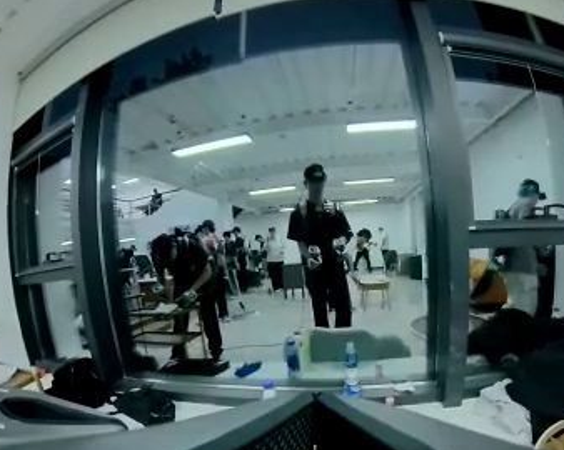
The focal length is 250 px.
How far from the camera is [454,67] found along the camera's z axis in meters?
0.860

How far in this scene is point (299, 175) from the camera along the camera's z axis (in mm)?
5138

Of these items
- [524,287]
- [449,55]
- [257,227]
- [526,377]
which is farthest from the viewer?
[257,227]

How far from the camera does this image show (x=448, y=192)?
0.753 meters

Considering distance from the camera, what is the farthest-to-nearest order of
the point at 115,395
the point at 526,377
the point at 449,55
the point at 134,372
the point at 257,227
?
the point at 257,227 > the point at 134,372 > the point at 115,395 > the point at 449,55 > the point at 526,377

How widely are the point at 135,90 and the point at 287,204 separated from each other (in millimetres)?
3964

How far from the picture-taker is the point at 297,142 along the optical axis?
14.136ft

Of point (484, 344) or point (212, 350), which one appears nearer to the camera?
point (484, 344)

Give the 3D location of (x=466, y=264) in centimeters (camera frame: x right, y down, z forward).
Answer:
(62.2, 11.2, 71.2)

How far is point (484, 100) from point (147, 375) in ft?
14.438

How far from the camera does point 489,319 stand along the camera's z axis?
0.988m

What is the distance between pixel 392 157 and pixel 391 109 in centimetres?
187.8

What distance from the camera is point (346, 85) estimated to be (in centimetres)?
275.6

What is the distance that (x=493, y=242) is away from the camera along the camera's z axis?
72.4cm

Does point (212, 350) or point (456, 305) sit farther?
point (212, 350)

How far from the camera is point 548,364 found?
503mm

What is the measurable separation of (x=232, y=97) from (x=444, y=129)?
2.706 metres

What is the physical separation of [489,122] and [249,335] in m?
4.366

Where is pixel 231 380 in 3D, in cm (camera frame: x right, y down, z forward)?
(-26.7, 73.4, 106.6)

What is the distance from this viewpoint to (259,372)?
3.963 feet

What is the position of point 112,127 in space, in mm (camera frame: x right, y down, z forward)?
(-980, -590, 1360)

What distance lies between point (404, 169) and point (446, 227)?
4.613 metres

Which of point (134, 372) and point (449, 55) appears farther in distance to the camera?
point (134, 372)
